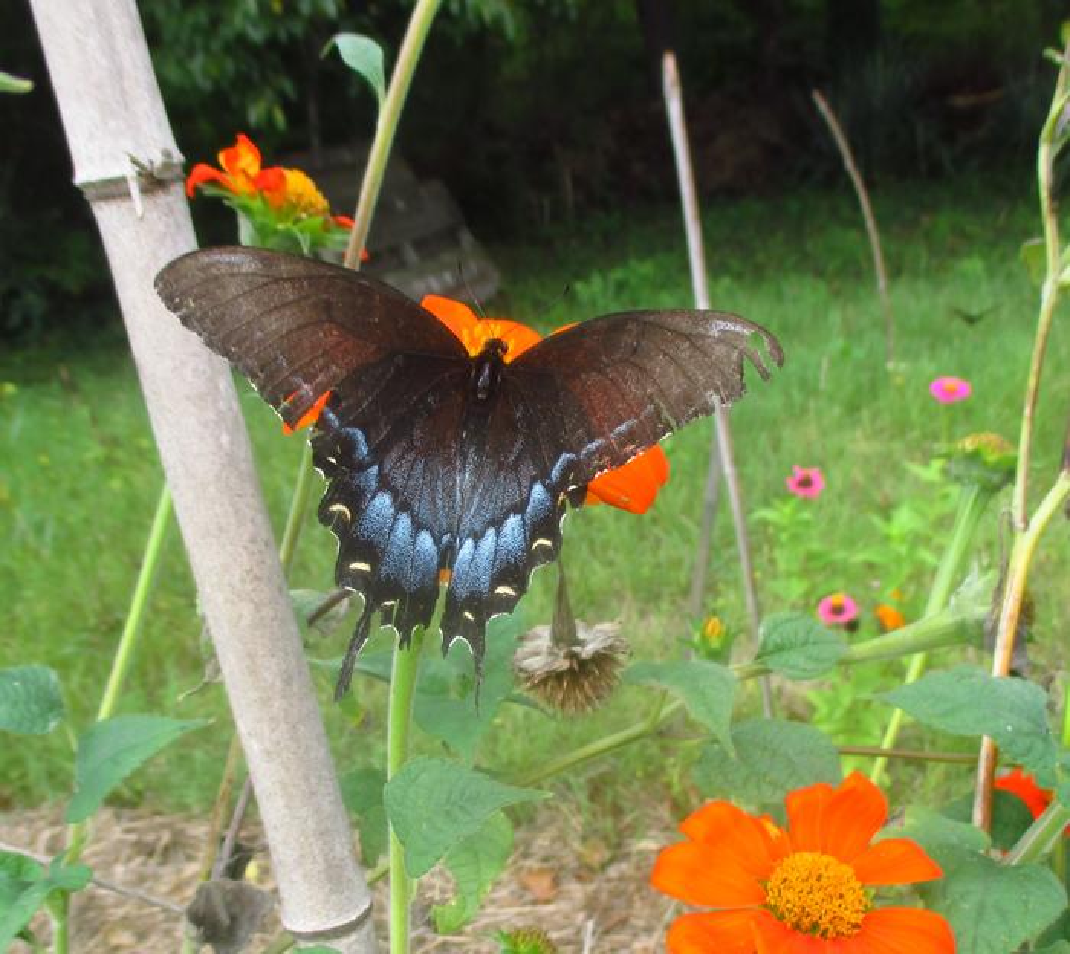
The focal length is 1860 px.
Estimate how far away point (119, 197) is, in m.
0.34
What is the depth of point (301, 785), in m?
0.36
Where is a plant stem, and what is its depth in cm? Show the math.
Position in the image: (126, 639)
Edges: (71, 859), (167, 488)
Span in pixels = sqrt((167 - 71)**2 + (859 - 488)**2) = 383 px
True span ~ 8.4 cm
Distance from the camera = focal length * true span / span in pixels = 1860 * 8.4 / 383 = 40.8 cm
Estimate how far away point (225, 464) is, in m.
0.35
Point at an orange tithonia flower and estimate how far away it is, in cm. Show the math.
Position in the image: (798, 879)
Edges: (651, 876), (939, 876)
Span in pixels = 939 - 651 = 288 px
True span ~ 5.4 cm
Distance from the camera = focal length * true span / span in pixels = 1860 * 5.4 / 288 = 34.9 cm
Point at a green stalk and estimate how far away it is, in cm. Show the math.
Position in the image: (743, 671)
Edges: (509, 782), (986, 612)
Span in pixels = sqrt((986 - 509)**2 + (782 - 612)**2) = 506 px
True span ~ 10.4 cm
Distance from the camera = focal length * true span / span in pixels = 1860 * 10.4 / 506 = 38.2 cm
